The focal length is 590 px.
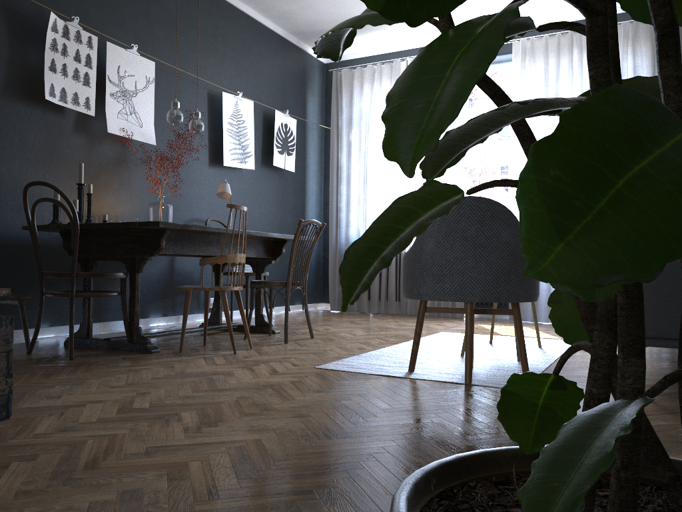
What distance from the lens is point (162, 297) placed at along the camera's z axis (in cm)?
478

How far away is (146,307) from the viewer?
464 centimetres

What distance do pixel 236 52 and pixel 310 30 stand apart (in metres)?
1.03

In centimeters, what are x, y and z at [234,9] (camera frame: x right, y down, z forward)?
(-100, -241, 556)

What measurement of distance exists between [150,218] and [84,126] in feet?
2.52

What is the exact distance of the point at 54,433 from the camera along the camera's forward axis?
1721 millimetres

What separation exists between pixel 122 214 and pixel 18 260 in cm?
89

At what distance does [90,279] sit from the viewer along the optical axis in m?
3.50

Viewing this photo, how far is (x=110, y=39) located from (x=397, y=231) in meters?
4.41

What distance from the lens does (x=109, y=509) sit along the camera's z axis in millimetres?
1191

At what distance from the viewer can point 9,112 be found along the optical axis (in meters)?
3.63

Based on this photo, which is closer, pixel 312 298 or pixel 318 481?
pixel 318 481

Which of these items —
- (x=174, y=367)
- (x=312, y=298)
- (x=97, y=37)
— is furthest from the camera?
(x=312, y=298)

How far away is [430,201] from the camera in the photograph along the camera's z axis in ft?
1.86

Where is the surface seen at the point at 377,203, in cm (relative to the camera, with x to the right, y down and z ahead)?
(40, -68, 655)

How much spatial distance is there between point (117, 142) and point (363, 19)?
4.15 m

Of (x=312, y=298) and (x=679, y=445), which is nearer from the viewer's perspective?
(x=679, y=445)

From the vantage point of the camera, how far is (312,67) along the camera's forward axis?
6.84 metres

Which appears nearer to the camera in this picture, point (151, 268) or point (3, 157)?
point (3, 157)

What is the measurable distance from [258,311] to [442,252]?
218cm

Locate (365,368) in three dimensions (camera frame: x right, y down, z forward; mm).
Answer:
(120, 506, 2905)

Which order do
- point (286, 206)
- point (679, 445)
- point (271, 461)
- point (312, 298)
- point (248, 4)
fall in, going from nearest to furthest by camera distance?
point (271, 461), point (679, 445), point (248, 4), point (286, 206), point (312, 298)

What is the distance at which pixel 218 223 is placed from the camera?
17.7ft
